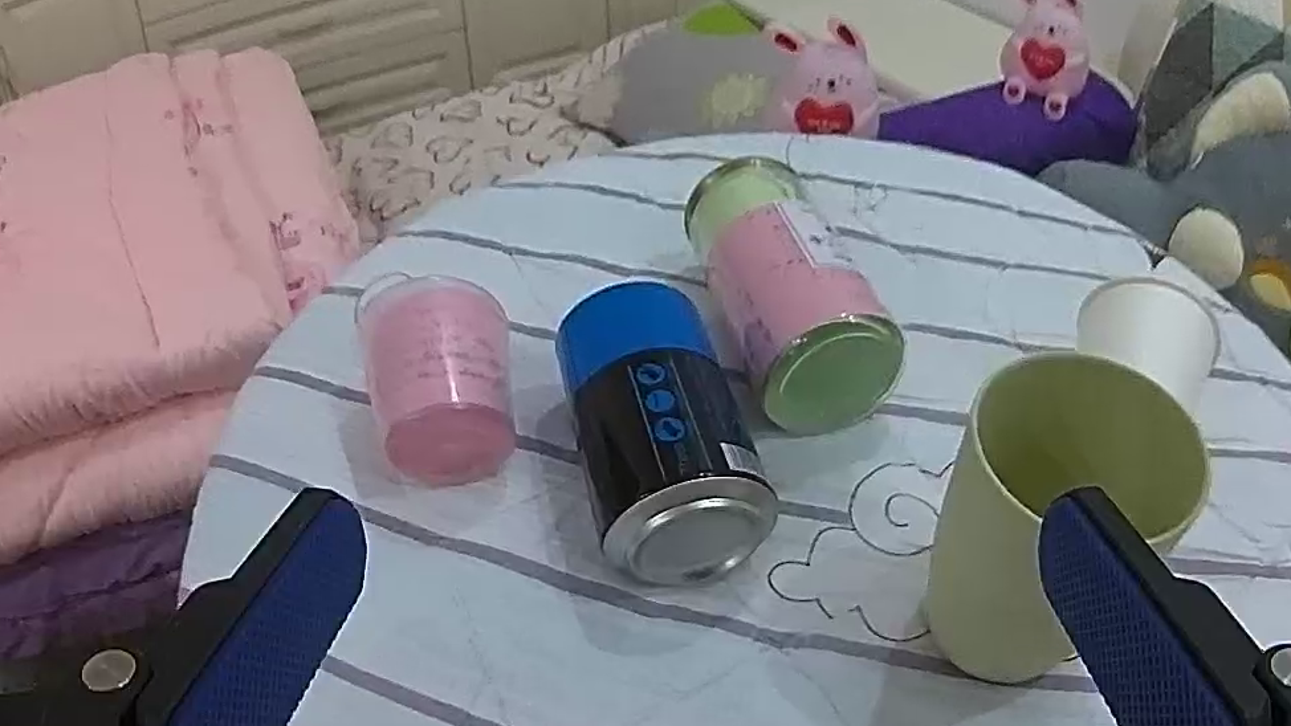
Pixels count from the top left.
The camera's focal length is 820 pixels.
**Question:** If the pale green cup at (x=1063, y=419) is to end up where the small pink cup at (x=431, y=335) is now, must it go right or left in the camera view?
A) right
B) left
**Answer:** B)

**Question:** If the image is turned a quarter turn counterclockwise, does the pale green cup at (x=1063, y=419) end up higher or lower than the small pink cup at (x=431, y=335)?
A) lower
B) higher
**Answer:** B)

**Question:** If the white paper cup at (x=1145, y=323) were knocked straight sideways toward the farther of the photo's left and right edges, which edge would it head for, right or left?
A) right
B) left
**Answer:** B)

